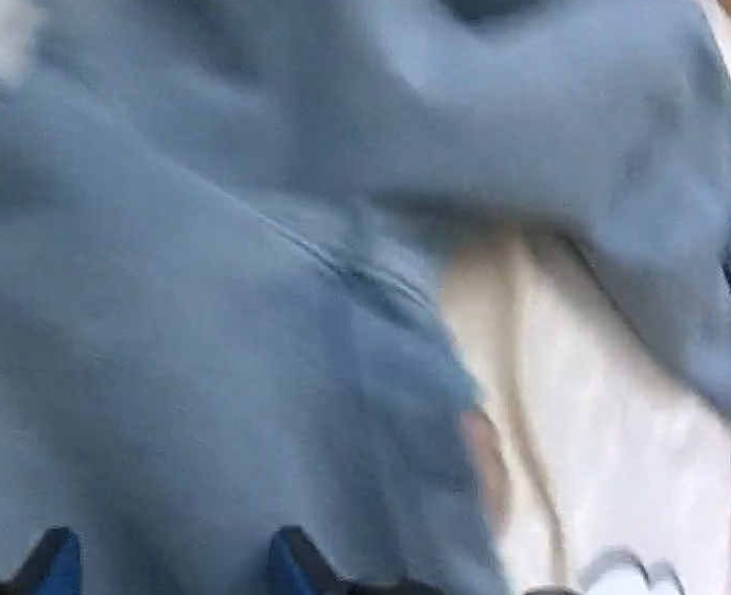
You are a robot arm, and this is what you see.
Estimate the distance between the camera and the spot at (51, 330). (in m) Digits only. 0.156
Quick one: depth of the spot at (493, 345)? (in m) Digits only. 0.297
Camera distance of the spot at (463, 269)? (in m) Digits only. 0.297
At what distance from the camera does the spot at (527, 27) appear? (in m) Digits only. 0.272
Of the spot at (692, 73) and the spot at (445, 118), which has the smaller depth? spot at (445, 118)
